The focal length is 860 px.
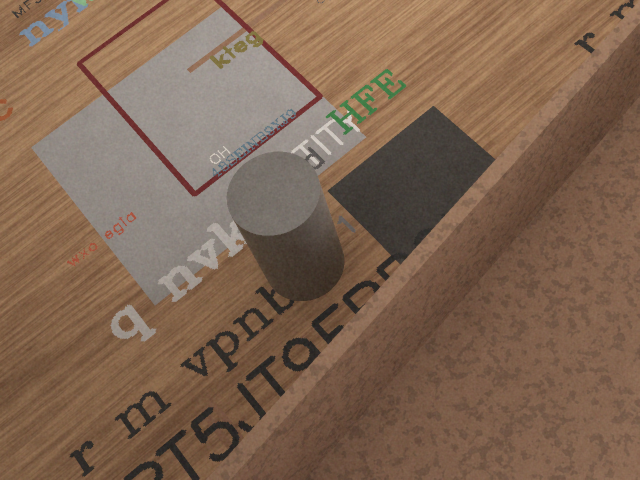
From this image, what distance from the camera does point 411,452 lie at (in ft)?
1.109

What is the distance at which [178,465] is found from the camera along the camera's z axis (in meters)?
0.356

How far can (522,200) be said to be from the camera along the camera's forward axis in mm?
342

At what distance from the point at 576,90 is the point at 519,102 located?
0.092m

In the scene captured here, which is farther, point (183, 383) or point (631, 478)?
point (183, 383)

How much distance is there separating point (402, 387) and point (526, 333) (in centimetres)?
5.5

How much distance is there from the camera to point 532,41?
418 millimetres

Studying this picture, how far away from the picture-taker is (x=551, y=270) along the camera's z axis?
36.1 centimetres

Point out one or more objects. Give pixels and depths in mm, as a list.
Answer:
- cylinder (287, 224): 320 mm

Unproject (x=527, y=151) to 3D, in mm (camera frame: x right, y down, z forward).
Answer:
(75, -32, 309)

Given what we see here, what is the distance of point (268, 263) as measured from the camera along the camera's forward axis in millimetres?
346

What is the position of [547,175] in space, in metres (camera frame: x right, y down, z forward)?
(0.093, -0.026, 0.349)

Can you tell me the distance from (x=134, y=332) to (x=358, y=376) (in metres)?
0.122

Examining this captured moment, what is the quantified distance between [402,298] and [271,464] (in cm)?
7.3

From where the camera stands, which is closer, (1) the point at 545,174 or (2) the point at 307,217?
(2) the point at 307,217

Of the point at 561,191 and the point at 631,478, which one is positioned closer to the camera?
the point at 631,478

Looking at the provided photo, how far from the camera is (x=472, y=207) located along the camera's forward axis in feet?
0.984

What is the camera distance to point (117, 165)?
0.427 metres
